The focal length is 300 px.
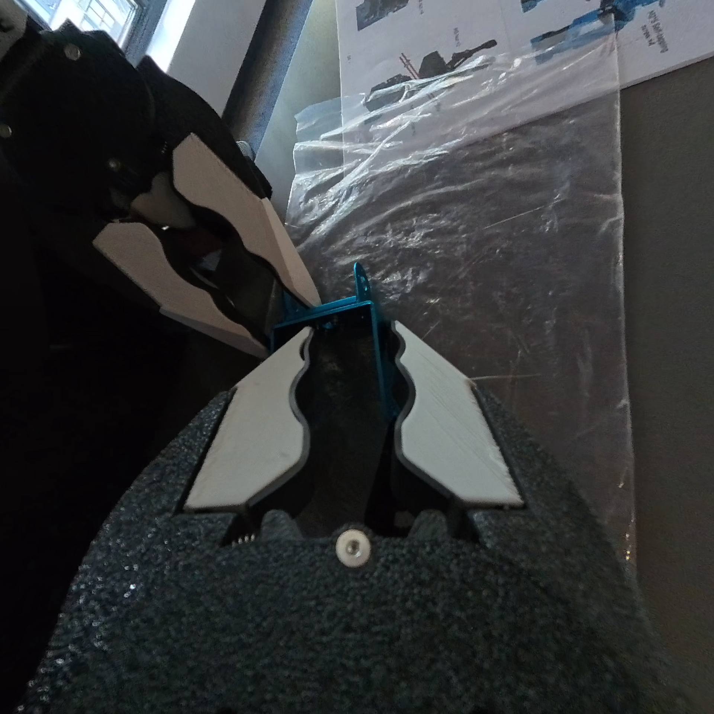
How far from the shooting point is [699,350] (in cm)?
10.9

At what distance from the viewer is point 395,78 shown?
0.191 metres

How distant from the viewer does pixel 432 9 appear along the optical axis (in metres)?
0.190

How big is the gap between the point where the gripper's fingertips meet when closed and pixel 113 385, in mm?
161

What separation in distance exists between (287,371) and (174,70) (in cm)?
194.5

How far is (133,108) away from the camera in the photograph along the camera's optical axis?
128 mm

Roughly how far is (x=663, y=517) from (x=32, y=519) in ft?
0.925

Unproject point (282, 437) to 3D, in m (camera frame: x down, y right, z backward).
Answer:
(0.021, -0.019, -0.077)

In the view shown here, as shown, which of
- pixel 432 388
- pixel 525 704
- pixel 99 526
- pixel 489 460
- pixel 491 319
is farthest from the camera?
pixel 99 526

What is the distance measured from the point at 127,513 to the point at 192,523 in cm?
1.4

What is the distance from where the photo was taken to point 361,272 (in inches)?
6.17

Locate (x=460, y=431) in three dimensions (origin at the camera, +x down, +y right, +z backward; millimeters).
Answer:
(20, 27, -79)

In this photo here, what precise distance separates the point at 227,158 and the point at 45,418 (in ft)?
0.547

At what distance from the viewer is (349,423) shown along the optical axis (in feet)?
0.506

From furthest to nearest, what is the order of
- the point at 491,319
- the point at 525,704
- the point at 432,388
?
the point at 491,319, the point at 432,388, the point at 525,704

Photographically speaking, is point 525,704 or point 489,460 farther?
point 489,460

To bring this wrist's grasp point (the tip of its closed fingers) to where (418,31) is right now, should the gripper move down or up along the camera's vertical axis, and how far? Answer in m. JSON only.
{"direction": "up", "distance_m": 0.193}

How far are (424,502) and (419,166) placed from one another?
0.576ft

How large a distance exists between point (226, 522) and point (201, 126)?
163 millimetres

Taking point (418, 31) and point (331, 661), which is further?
point (418, 31)

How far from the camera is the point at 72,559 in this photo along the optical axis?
17.7 cm

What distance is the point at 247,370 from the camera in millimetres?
188

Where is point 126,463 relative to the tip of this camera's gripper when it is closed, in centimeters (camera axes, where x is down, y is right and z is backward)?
(8.5, -15.1, -4.5)

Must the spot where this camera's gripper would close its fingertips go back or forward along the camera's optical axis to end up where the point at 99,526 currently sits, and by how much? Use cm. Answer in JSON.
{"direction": "forward", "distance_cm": 3.6}

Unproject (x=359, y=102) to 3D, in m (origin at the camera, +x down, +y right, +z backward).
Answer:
(-0.168, 0.002, -0.198)

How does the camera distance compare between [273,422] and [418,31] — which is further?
[418,31]

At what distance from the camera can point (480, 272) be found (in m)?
0.145
